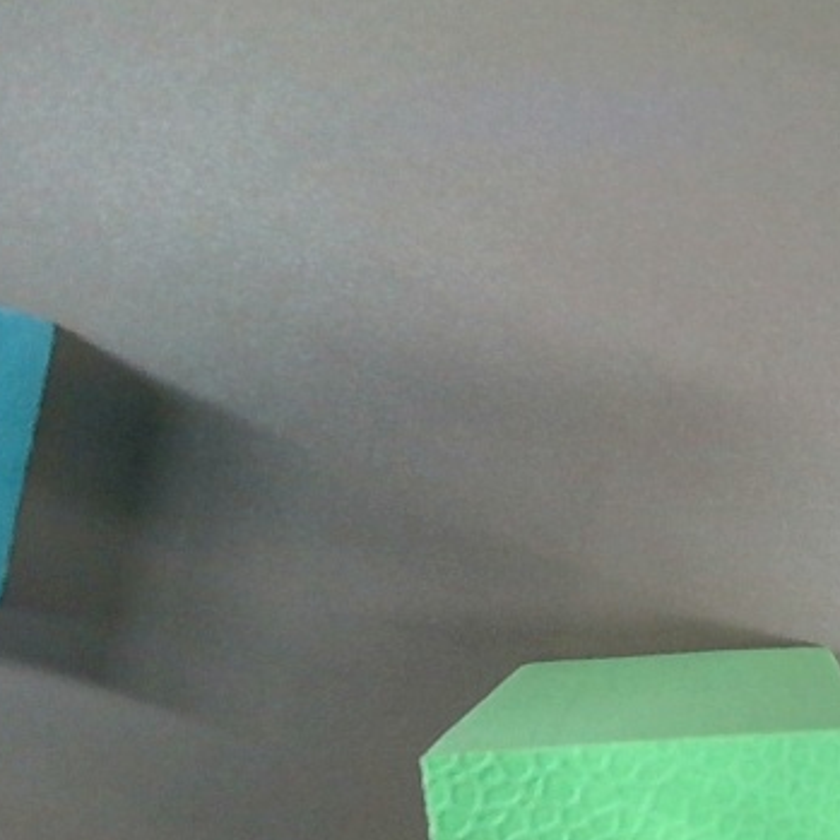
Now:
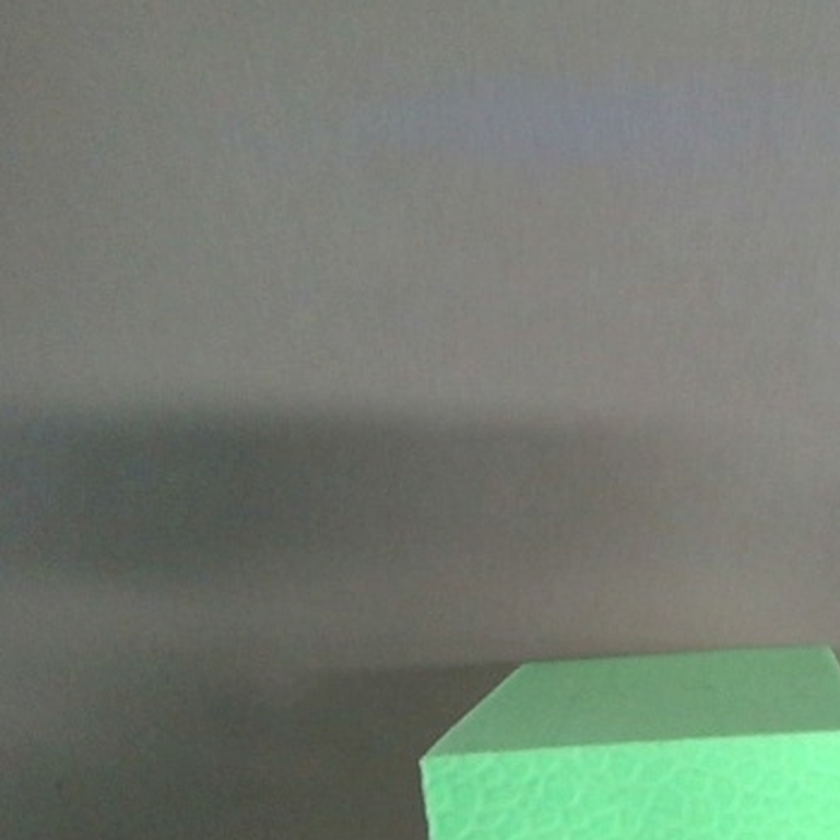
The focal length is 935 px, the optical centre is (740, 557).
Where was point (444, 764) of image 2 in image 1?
moved
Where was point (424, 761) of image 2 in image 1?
moved
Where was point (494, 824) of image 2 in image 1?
moved
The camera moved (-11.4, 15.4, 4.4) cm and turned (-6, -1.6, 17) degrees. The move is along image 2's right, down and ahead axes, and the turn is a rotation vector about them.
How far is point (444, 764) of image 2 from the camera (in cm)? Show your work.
Match in image 1: it moved, so can't triangulate
Depth by eye ≈ 12.1 cm
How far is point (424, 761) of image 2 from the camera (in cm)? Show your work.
Match in image 1: it moved, so can't triangulate
Depth by eye ≈ 12.1 cm
